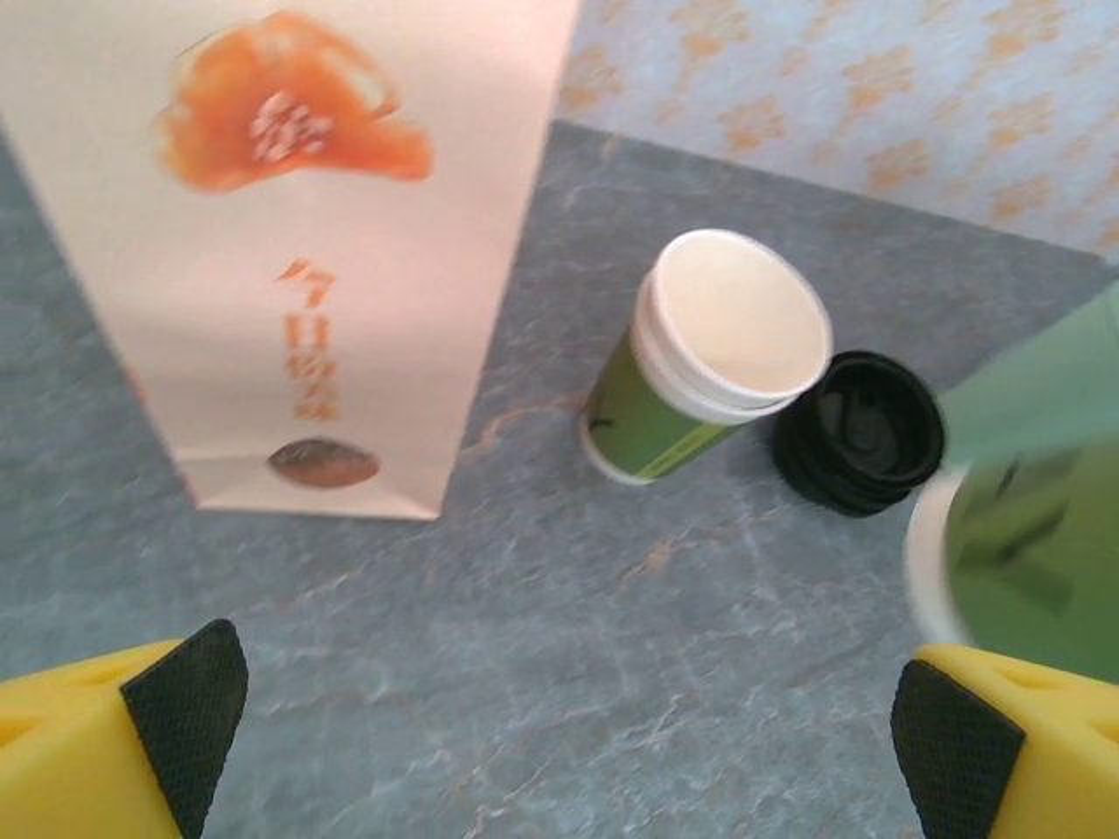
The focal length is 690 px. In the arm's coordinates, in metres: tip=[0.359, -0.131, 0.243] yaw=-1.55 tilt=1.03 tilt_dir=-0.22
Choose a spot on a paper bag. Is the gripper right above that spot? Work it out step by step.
Paper bag: pixel (282, 187)
Spot straight below the gripper: (366, 779)
Error right in the image ≈ -0.057 m
Error up in the image ≈ 0.111 m
Image right, in the arm's axes = (cos(yaw), sin(yaw)) = (cos(-1.55), sin(-1.55)) = (0.021, -1.000)
Image up, in the arm's axes = (-sin(yaw), cos(yaw)) = (1.000, 0.021)
Move = error right · image right + error up · image up = -0.057 · (0.021, -1.000) + 0.111 · (1.000, 0.021) = (0.110, 0.059) m
Goal = tip + move = (0.359, -0.131) + (0.110, 0.059) = (0.469, -0.072) m
Distance to move = √(0.110² + 0.059²) = 0.125 m
Lined up (within 0.02 m)? 0.125 ≥ 0.02, so no
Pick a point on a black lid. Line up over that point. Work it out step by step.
Black lid: pixel (861, 437)
Spot straight below the gripper: (366, 779)
Error right in the image ≈ 0.266 m
Error up in the image ≈ 0.187 m
Image right, in the arm's axes = (cos(yaw), sin(yaw)) = (cos(-1.55), sin(-1.55)) = (0.021, -1.000)
Image up, in the arm's axes = (-sin(yaw), cos(yaw)) = (1.000, 0.021)
Move = error right · image right + error up · image up = 0.266 · (0.021, -1.000) + 0.187 · (1.000, 0.021) = (0.193, -0.262) m
Goal = tip + move = (0.359, -0.131) + (0.193, -0.262) = (0.552, -0.393) m
Distance to move = √(0.193² + (-0.262)²) = 0.325 m
Lined up before moving (within 0.02 m)? 0.325 ≥ 0.02, so no
